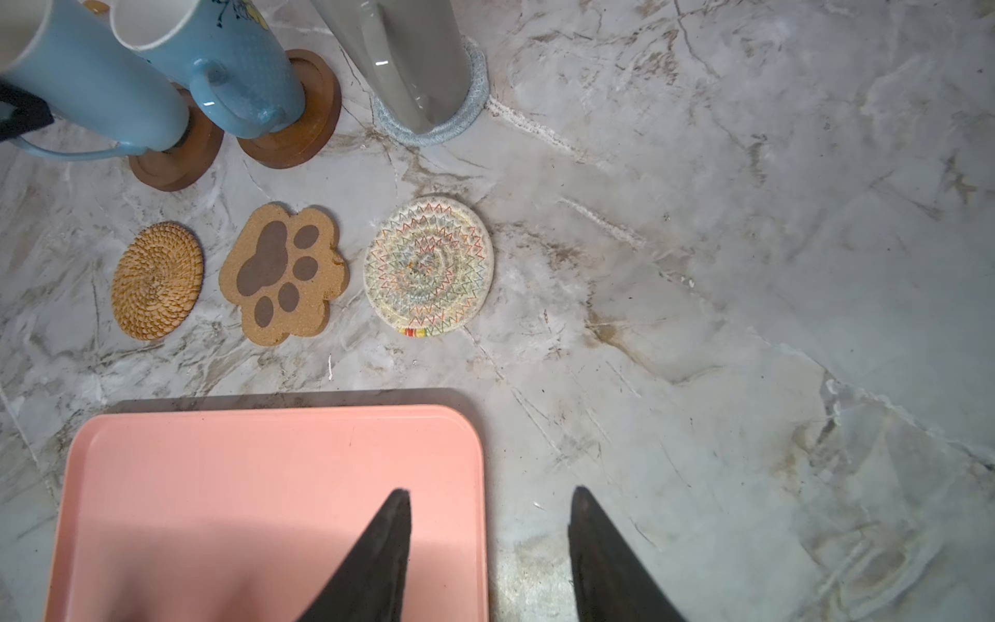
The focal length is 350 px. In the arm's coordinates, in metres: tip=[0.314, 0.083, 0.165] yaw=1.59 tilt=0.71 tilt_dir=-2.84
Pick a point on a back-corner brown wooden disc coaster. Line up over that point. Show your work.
Back-corner brown wooden disc coaster: pixel (186, 162)
Spot straight below the gripper: (542, 438)
Offset right in the image ≈ -0.338 m
Offset up in the image ≈ 0.230 m
Image right, in the arm's axes = (cos(yaw), sin(yaw)) = (cos(1.59), sin(1.59)) = (-0.019, 1.000)
Image up, in the arm's axes = (-sin(yaw), cos(yaw)) = (-1.000, -0.019)
Move = offset right × image right + offset up × image up = -0.338 × (-0.019, 1.000) + 0.230 × (-1.000, -0.019) = (-0.224, -0.342) m
Goal = tip + move = (0.314, 0.083) + (-0.224, -0.342) = (0.090, -0.259) m
Length of the move = √((-0.224)² + (-0.342)²) = 0.409 m
Lined up to begin with (within 0.02 m)? 0.409 ≥ 0.02, so no
